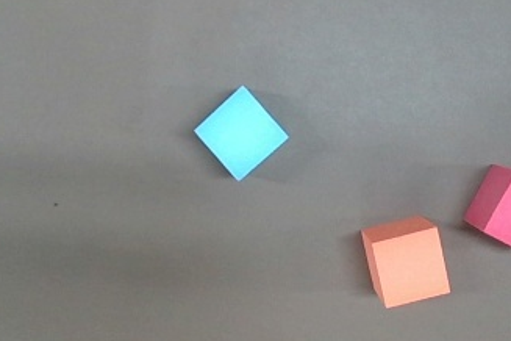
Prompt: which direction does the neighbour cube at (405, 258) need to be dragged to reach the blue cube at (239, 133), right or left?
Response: Left.

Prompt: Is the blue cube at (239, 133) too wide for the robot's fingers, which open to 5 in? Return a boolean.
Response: False

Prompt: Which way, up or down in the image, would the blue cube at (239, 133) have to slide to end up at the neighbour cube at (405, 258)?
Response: Down.

